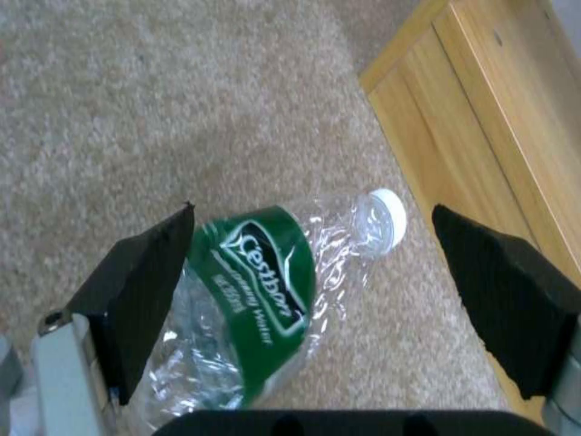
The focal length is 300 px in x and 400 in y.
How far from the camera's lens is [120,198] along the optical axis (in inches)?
6.06

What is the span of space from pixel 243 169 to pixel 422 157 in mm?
168

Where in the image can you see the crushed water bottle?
(261, 303)

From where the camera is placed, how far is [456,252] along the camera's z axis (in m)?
0.10

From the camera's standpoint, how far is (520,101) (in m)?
0.24

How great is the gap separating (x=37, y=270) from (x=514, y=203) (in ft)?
0.99

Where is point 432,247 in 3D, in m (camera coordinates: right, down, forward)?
(0.134, 0.021, 0.277)

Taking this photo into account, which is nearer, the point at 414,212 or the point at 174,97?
the point at 174,97

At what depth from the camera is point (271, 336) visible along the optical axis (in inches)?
4.85

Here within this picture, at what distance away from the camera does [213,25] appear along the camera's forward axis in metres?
0.22

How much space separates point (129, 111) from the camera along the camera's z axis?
0.17 m

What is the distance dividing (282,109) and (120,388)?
186 millimetres

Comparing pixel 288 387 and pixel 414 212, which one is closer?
pixel 288 387

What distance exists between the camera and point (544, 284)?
7.4 centimetres

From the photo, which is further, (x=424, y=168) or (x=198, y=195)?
(x=424, y=168)

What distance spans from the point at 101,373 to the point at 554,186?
0.30 metres

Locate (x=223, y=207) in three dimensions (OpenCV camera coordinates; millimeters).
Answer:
(-42, -5, 182)

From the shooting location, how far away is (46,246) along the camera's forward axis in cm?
13.3
